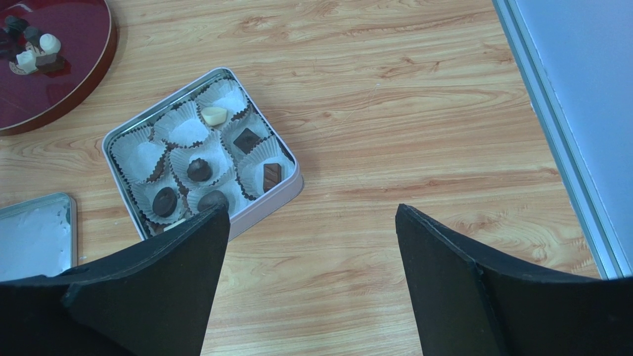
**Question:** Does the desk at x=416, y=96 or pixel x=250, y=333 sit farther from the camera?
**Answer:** the desk at x=416, y=96

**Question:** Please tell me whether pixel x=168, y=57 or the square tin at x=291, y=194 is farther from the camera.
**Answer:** pixel x=168, y=57

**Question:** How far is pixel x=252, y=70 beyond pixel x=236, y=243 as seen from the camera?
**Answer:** about 8.7 cm

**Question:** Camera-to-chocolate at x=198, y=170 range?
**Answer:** about 38.5 cm

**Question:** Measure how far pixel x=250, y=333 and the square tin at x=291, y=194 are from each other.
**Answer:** about 15.8 cm

